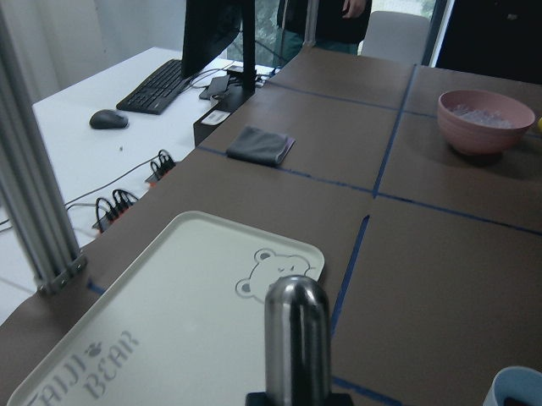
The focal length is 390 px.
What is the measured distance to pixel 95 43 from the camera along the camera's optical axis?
222.7 centimetres

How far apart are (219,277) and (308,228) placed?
183mm

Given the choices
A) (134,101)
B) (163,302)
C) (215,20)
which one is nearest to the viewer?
(163,302)

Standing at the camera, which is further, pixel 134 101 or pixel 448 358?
pixel 134 101

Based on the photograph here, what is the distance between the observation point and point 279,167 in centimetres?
83.4

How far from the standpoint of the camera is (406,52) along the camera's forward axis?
2241 mm

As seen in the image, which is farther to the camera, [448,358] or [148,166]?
[148,166]

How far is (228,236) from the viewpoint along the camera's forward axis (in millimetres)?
659

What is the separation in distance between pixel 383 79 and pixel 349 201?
672mm

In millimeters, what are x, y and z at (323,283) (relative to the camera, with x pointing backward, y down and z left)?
(-588, 117, -78)

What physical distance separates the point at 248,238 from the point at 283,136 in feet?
1.095

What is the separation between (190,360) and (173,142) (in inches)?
28.61

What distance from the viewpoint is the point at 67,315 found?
527 mm

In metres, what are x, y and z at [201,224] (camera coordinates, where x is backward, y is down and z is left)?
(-0.681, 0.033, 0.120)

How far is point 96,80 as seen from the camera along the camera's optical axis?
140.4 centimetres

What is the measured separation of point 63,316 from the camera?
1.725 ft

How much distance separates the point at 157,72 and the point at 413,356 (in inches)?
51.77

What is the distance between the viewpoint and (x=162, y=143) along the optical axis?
1081 mm

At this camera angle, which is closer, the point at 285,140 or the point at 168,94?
the point at 285,140

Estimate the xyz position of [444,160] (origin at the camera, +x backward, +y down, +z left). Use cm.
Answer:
(-87.5, -10.0, -38.3)

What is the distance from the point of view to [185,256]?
0.621m

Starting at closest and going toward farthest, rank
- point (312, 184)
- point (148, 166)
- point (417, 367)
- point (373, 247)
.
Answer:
point (417, 367) → point (373, 247) → point (312, 184) → point (148, 166)

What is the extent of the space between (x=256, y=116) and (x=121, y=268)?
561 millimetres
